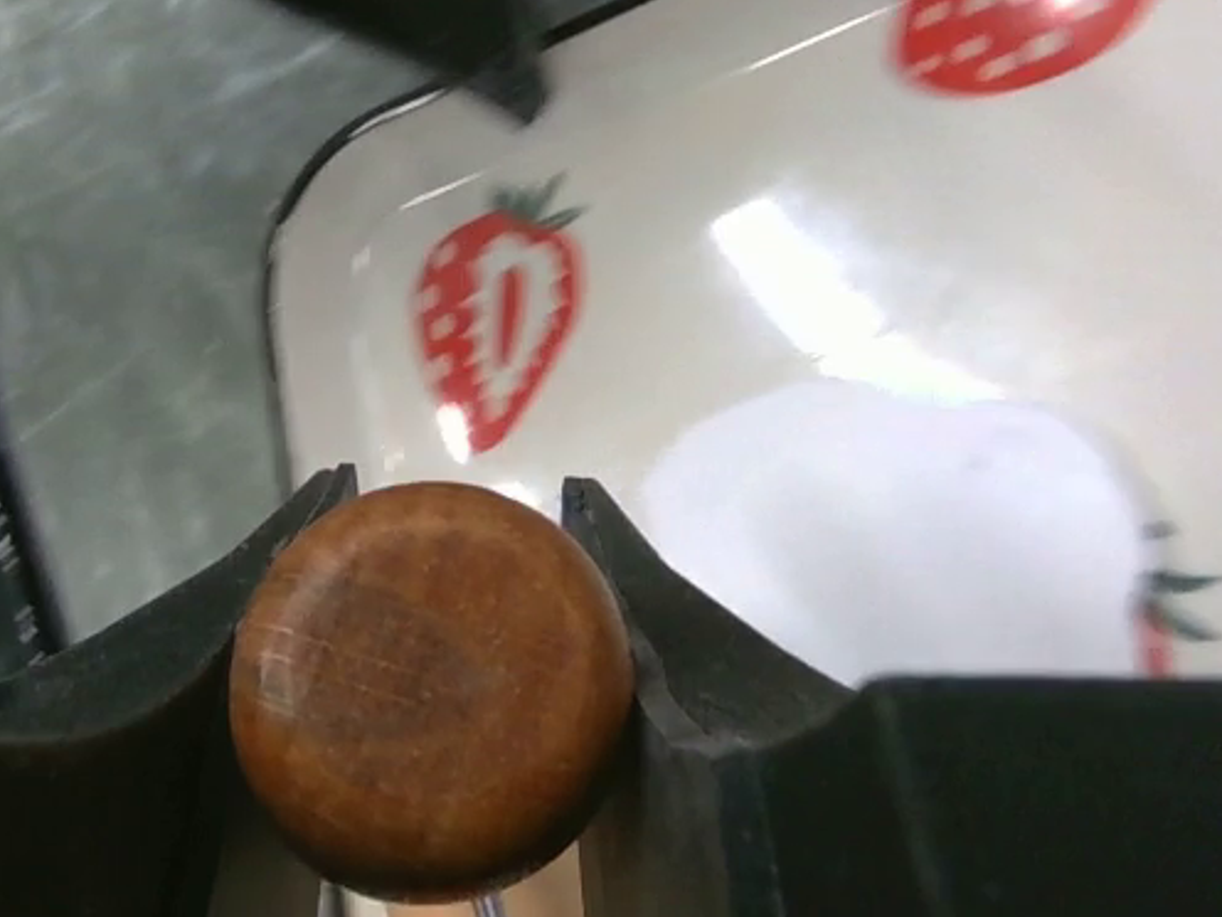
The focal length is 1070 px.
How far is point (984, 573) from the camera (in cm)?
20.4
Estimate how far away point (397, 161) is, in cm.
28.2
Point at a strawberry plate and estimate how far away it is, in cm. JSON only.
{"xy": [979, 260], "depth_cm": 21.9}
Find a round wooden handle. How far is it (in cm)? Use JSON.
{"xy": [420, 718], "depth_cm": 7.5}
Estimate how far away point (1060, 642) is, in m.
0.20
